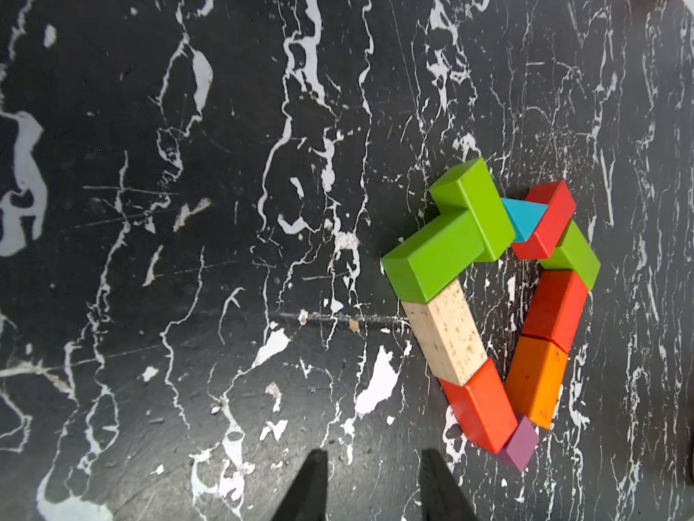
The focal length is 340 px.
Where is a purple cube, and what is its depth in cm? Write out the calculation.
Position in the image: (519, 444)
Edges: (511, 461), (532, 423)
Apparent span = √((532 - 511)² + (461 - 423)²) = 43 px
Actual span ≈ 3.1 cm
Depth = focal length × actual span / apparent span = 340 × 3.1 / 43 = 24.5 cm
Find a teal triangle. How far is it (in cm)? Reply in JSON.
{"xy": [524, 218], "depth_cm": 24.4}
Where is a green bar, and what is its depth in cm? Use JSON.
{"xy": [471, 207], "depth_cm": 21.6}
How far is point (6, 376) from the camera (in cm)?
12.8
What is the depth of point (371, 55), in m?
0.210
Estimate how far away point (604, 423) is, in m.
0.368
